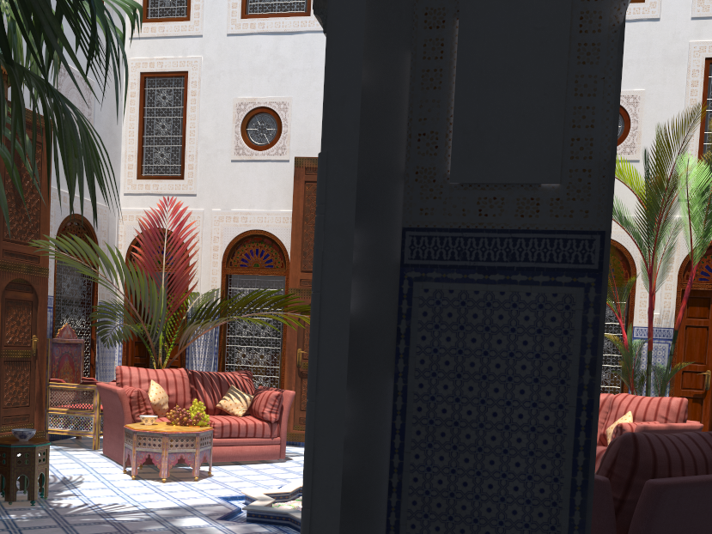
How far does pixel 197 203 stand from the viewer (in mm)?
7070

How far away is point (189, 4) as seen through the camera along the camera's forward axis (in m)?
7.30

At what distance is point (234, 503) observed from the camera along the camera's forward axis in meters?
4.14

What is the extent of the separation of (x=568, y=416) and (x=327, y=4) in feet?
3.42

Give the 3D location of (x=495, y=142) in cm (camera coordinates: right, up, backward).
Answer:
(33, 29, -183)

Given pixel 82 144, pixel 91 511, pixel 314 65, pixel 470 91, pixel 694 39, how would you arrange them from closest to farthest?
pixel 470 91 → pixel 82 144 → pixel 91 511 → pixel 694 39 → pixel 314 65

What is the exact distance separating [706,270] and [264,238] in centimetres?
373

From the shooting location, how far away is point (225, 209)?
23.0ft

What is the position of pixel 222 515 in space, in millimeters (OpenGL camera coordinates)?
(-689, -1272, -3742)

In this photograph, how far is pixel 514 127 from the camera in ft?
5.98

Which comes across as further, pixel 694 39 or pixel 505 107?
pixel 694 39

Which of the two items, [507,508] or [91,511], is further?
[91,511]

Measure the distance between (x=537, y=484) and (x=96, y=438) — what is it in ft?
15.9

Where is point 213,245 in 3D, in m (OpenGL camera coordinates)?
(-1.29, 0.19, -6.98)

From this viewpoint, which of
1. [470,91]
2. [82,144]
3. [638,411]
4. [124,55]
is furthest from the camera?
[638,411]

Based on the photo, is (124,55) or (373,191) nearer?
(373,191)

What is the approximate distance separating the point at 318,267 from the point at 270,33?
589 cm

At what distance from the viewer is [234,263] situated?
6937 millimetres

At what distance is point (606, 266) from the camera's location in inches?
65.0

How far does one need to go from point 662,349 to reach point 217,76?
14.9 feet

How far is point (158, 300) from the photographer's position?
19.2ft

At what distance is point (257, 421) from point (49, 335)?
1934mm

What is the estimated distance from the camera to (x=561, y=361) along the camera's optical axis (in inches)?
68.3
